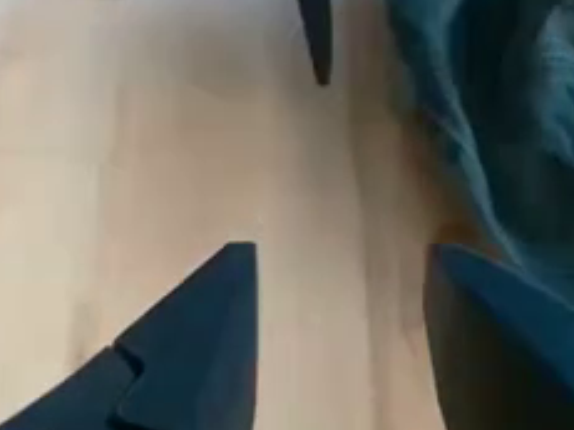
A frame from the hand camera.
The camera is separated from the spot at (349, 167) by 27 cm.
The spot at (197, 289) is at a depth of 9 cm.
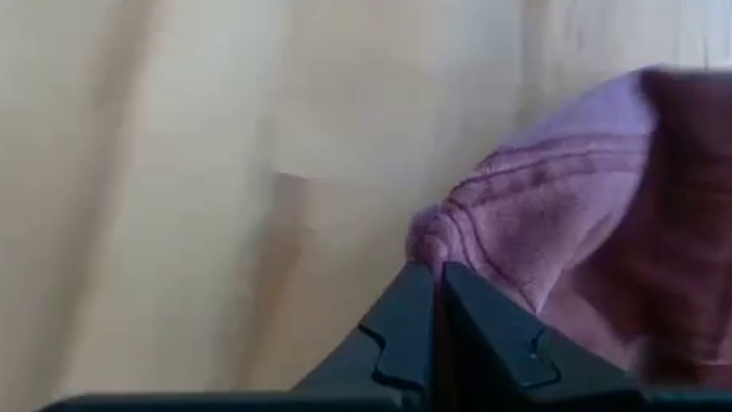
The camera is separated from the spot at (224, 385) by 15 cm.
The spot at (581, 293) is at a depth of 16 cm.
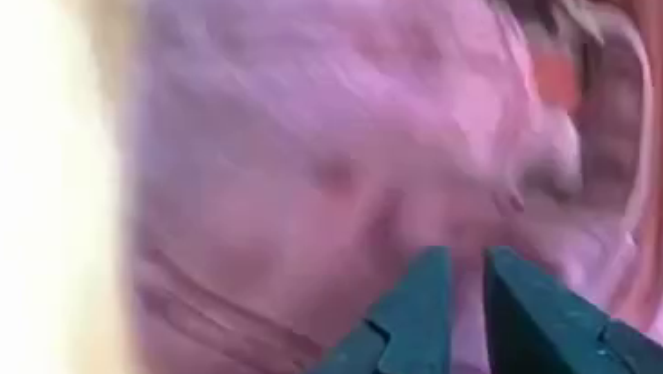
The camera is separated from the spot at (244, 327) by 13 cm.
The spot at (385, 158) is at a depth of 13 cm.
